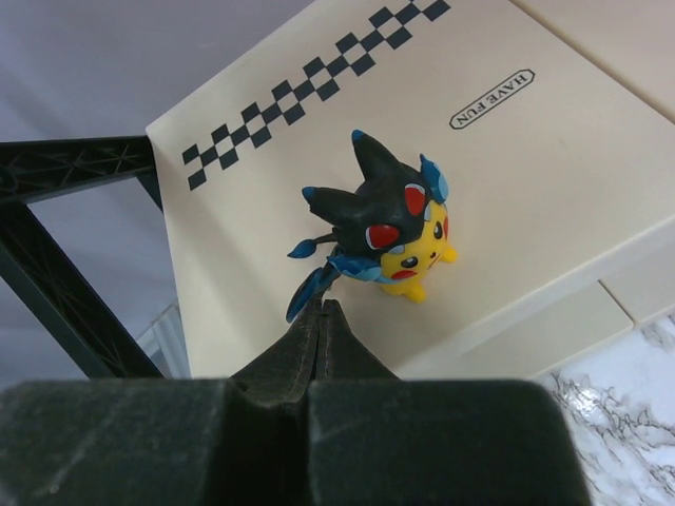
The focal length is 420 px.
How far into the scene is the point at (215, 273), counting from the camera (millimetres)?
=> 217
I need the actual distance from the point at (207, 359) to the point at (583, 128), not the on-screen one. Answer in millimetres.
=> 191
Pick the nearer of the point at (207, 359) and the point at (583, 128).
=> point at (583, 128)
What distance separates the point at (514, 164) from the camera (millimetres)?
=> 170
